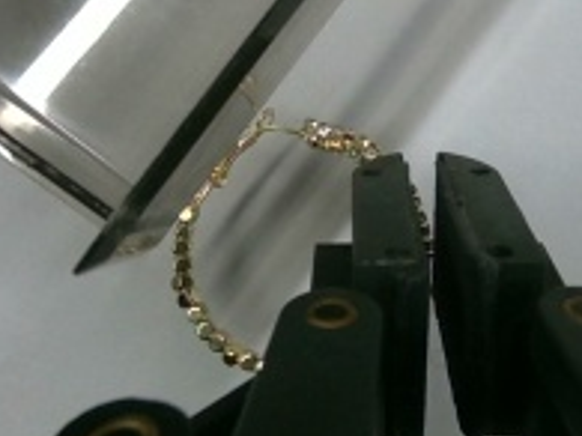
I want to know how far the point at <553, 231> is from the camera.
Approx. 0.118 meters.
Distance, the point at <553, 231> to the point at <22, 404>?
Approx. 0.104 meters.
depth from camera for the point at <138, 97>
Approx. 0.128 meters.
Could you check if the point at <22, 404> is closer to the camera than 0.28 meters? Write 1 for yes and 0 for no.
1
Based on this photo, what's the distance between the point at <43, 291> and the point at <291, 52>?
Approx. 0.065 meters.
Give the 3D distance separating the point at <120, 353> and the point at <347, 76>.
Approx. 0.068 meters.
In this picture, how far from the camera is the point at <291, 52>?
Approx. 0.125 meters.
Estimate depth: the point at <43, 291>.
Approx. 0.129 meters.
